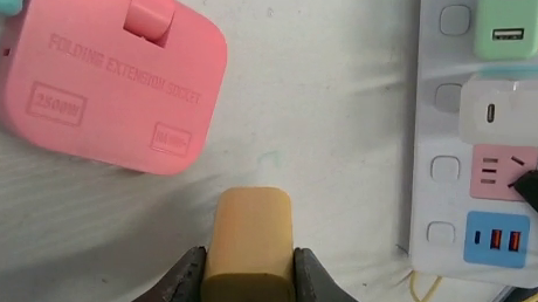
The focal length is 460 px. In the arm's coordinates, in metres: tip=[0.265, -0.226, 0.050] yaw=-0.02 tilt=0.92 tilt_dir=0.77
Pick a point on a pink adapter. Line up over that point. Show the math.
Pink adapter: at (114, 75)
Going straight down, the gripper lands at: (182, 222)
Gap right in the picture ≈ -0.031 m
Gap up in the picture ≈ 0.056 m
Picture right, in the arm's axes = (cos(yaw), sin(yaw)) = (cos(-0.02), sin(-0.02)) = (1.000, -0.020)
Picture up, in the arm's axes = (-sin(yaw), cos(yaw)) = (0.020, 1.000)
Move = gap right × picture right + gap up × picture up = -0.031 × (1.000, -0.020) + 0.056 × (0.020, 1.000) = (-0.030, 0.057) m
Target = tip + move = (0.265, -0.226) + (-0.030, 0.057) = (0.235, -0.169) m
Distance to move = √((-0.030)² + 0.057²) = 0.064 m
Already lined up (within 0.02 m)? 0.064 ≥ 0.02, so no
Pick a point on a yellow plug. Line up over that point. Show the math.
Yellow plug: at (247, 232)
Going straight down, the gripper lands at: (182, 222)
Gap right in the picture ≈ -0.007 m (measured parallel to the ground, though from here the point appears right of the landing spot)
Gap up in the picture ≈ 0.011 m (measured parallel to the ground, though from here the point appears below the landing spot)
Picture right, in the arm's axes = (cos(yaw), sin(yaw)) = (cos(-0.02), sin(-0.02)) = (1.000, -0.020)
Picture up, in the arm's axes = (-sin(yaw), cos(yaw)) = (0.020, 1.000)
Move = gap right × picture right + gap up × picture up = -0.007 × (1.000, -0.020) + 0.011 × (0.020, 1.000) = (-0.007, 0.011) m
Target = tip + move = (0.265, -0.226) + (-0.007, 0.011) = (0.258, -0.215) m
Distance to move = √((-0.007)² + 0.011²) = 0.013 m
Already lined up (within 0.02 m)? 0.013 < 0.02, so yes
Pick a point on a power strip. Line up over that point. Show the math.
Power strip: at (446, 46)
Going straight down, the gripper lands at: (182, 222)
Gap right in the picture ≈ 0.159 m
Gap up in the picture ≈ 0.070 m
Picture right, in the arm's axes = (cos(yaw), sin(yaw)) = (cos(-0.02), sin(-0.02)) = (1.000, -0.020)
Picture up, in the arm's axes = (-sin(yaw), cos(yaw)) = (0.020, 1.000)
Move = gap right × picture right + gap up × picture up = 0.159 × (1.000, -0.020) + 0.070 × (0.020, 1.000) = (0.160, 0.067) m
Target = tip + move = (0.265, -0.226) + (0.160, 0.067) = (0.425, -0.159) m
Distance to move = √(0.160² + 0.067²) = 0.173 m
Already lined up (within 0.02 m)? 0.173 ≥ 0.02, so no
